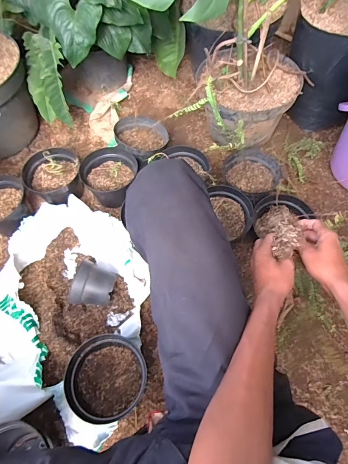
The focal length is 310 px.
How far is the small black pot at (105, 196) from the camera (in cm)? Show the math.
Edges: (109, 147), (109, 208)
True size ≈ 19.6 cm
Size in pixels = 208 - 147 = 61 px
Depth = focal length · true size / size in pixels = 310 · 19.6 / 61 = 99.6 cm
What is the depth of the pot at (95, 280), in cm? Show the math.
Edges: (86, 259), (72, 304)
True size ≈ 12.6 cm
Size in pixels = √((86 - 72)² + (304 - 259)²) = 47 px
Depth = focal length · true size / size in pixels = 310 · 12.6 / 47 = 83.1 cm
